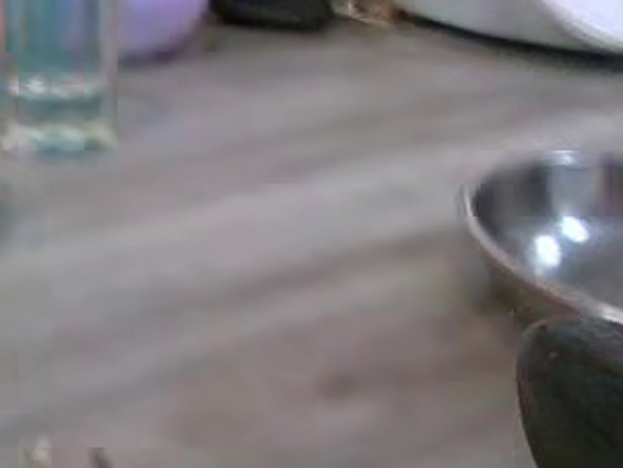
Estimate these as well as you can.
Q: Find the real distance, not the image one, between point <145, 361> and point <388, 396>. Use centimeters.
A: 7.1
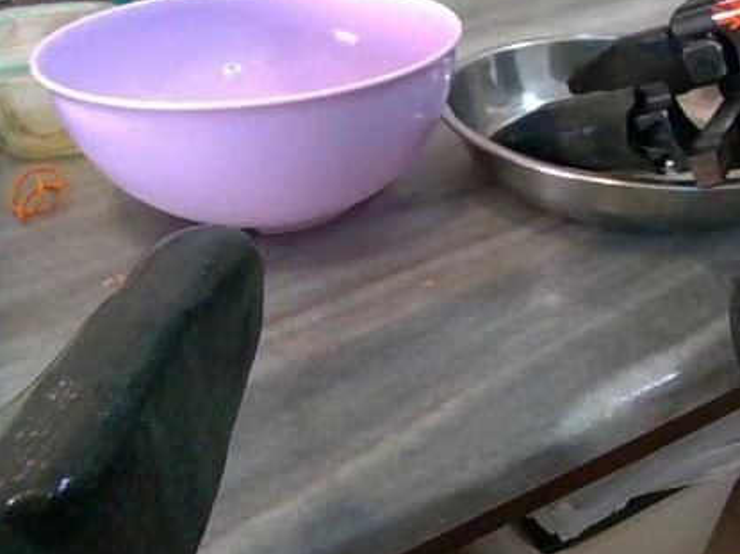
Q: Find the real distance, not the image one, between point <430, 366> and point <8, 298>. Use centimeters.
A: 13.8
